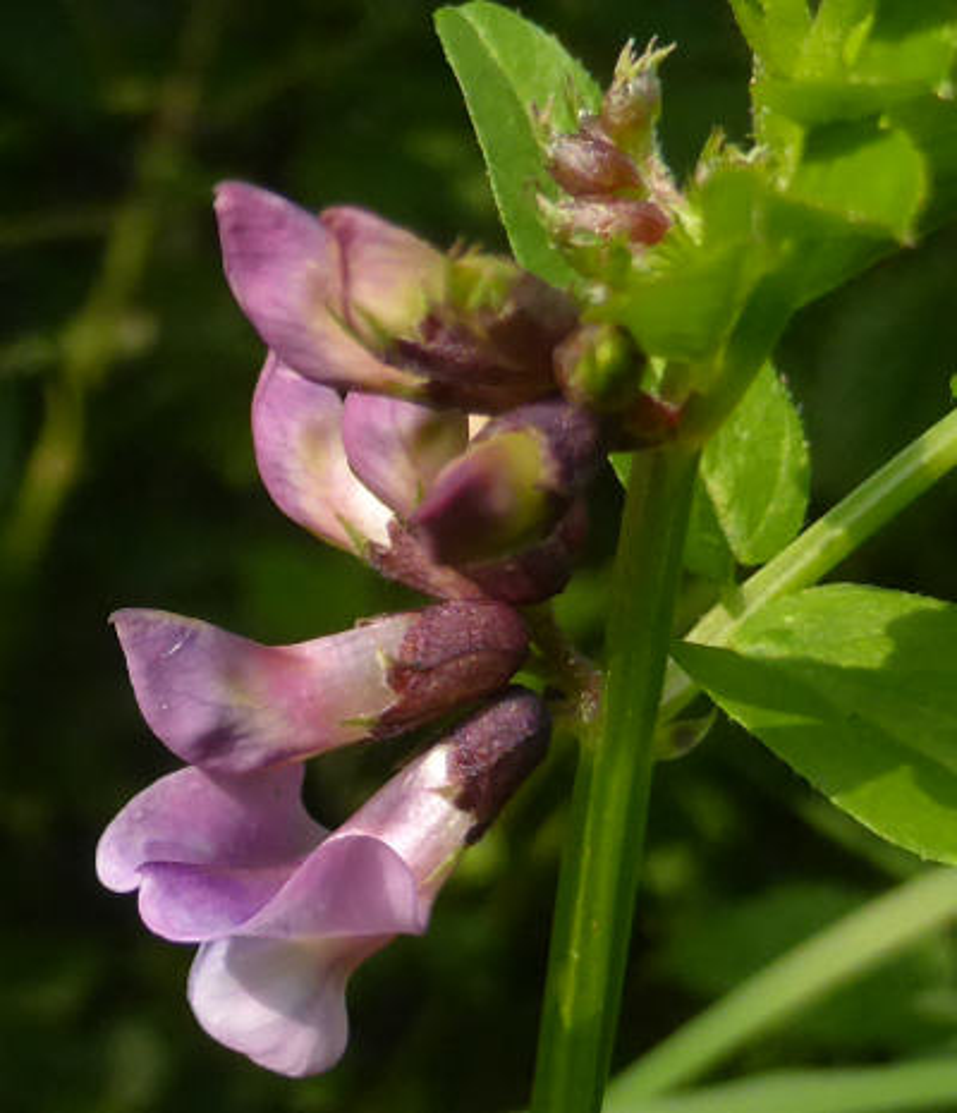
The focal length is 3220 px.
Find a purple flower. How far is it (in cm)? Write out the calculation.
Location: (309, 877)
Edges: (175, 939), (544, 743)
Span in the image = √((544 - 175)² + (939 - 743)²) = 418 px
Real span ≈ 1.4 cm
Depth = focal length × real span / span in the image = 3220 × 1.4 / 418 = 10.8 cm
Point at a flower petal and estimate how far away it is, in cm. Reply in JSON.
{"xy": [257, 688], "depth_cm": 11.0}
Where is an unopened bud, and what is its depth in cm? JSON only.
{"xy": [632, 101], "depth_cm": 10.7}
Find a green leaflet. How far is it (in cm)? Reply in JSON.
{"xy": [759, 472], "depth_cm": 12.3}
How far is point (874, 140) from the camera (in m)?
0.10
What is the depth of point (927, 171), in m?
0.10
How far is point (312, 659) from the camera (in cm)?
11.3
